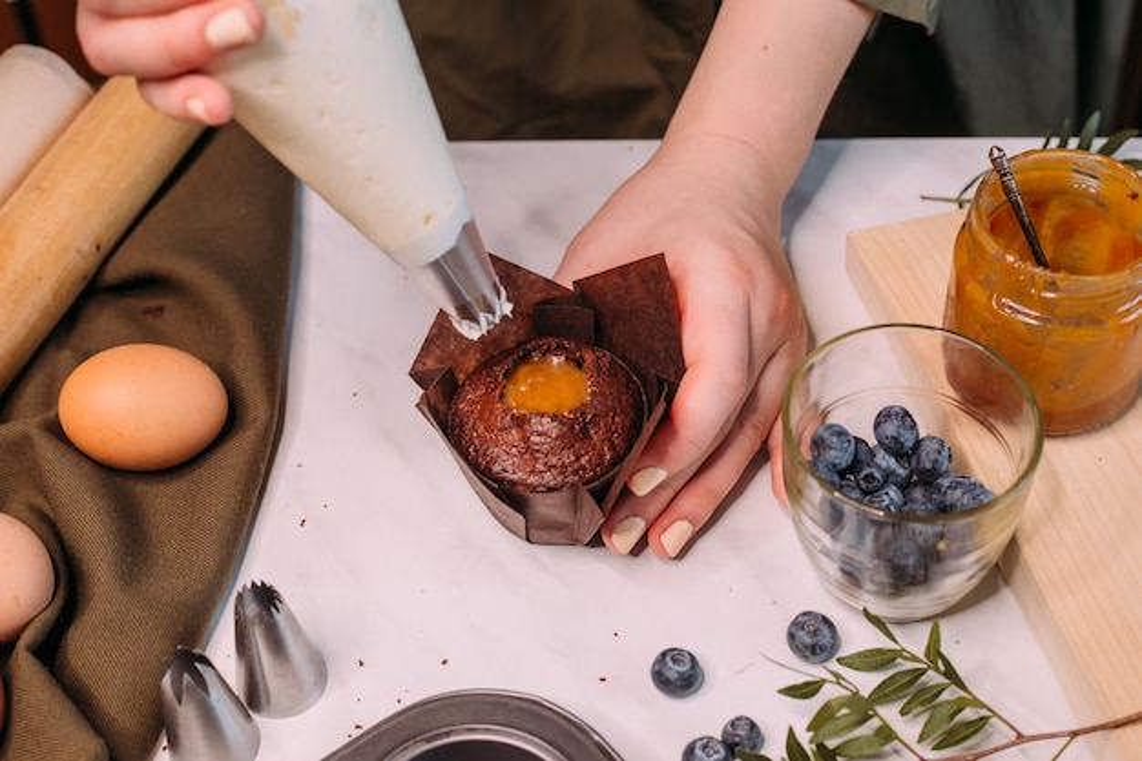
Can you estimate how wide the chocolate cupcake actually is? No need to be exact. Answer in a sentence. The estimated width of the chocolate cupcake is 6 centimeters.
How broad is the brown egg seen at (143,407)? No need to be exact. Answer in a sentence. From the image, the width of the brown egg seen at (143,407) is estimated at 4 centimeters.
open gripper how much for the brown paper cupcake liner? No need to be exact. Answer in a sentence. The real width of the brown paper cupcake liner is roughly 8 centimeters.
